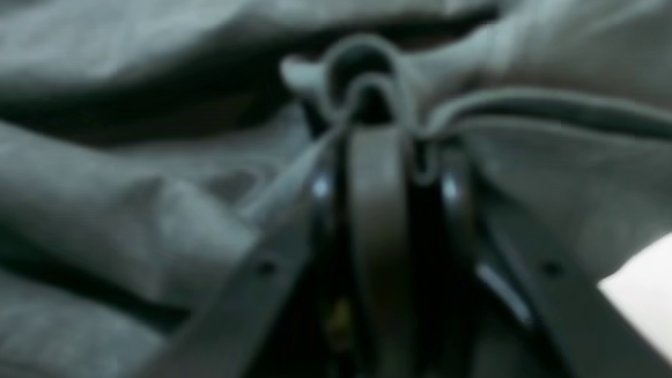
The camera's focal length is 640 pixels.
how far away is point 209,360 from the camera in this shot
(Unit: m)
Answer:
approx. 0.068 m
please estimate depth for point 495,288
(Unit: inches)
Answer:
approx. 3.3 in
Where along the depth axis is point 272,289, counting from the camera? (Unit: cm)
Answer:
approx. 8.0 cm
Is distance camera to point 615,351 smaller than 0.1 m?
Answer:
yes
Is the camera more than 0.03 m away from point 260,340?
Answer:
yes
